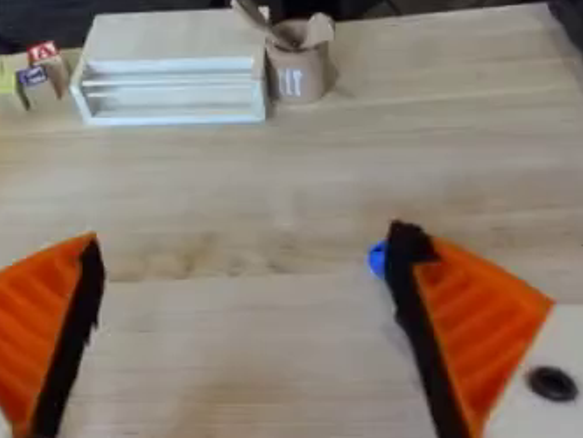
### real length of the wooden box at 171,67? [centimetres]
19.5cm

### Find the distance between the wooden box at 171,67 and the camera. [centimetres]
63.0cm

